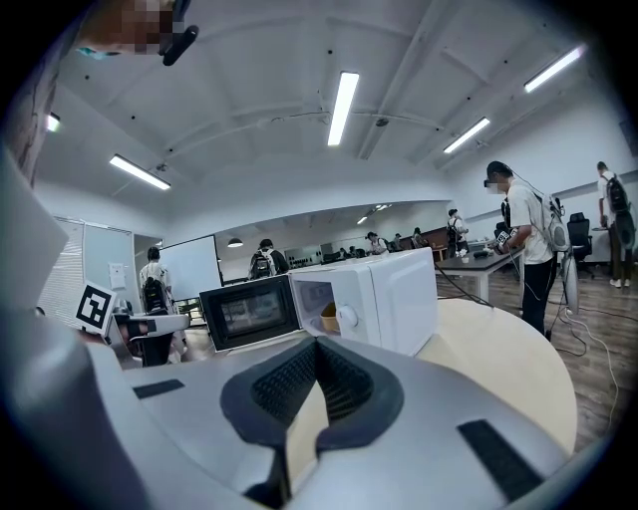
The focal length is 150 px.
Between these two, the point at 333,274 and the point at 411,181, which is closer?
the point at 333,274

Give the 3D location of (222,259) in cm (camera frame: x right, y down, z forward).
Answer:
(-281.0, -2.7, 393.5)

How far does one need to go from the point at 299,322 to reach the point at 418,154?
4709mm

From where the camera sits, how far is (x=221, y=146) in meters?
2.251

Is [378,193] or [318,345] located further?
[378,193]

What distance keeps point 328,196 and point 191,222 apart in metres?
3.235

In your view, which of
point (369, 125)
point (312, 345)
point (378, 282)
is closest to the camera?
point (312, 345)

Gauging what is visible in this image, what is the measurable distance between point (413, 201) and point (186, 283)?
501.7 cm

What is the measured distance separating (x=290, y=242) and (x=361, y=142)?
3.087 meters

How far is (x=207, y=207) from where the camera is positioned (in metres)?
2.891

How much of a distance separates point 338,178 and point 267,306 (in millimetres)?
3343

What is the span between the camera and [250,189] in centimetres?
297.1

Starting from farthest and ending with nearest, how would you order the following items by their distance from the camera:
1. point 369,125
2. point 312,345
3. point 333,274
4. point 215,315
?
point 369,125, point 215,315, point 333,274, point 312,345

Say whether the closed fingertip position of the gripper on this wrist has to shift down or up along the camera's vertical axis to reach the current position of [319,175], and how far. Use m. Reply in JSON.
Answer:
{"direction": "up", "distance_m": 1.942}

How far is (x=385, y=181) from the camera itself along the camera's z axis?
10.631 ft

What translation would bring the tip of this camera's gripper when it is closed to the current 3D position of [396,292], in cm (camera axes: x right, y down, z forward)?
(14.2, 0.3, 14.0)

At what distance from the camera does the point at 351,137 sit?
262.5cm

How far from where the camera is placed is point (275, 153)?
2864 mm

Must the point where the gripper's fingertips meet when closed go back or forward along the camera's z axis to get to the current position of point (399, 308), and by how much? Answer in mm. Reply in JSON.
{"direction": "forward", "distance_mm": 142}

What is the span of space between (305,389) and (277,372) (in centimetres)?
4.0

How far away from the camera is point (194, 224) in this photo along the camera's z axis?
286.1 centimetres

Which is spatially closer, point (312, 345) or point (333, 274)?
point (312, 345)

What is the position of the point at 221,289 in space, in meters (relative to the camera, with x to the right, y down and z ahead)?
(-0.354, 0.105, 0.485)

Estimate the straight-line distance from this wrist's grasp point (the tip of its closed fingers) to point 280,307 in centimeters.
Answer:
50.0

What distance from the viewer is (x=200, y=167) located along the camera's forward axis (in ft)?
8.364

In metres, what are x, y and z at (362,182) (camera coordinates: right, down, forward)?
(0.990, -1.802, 3.193)

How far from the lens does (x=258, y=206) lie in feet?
9.864
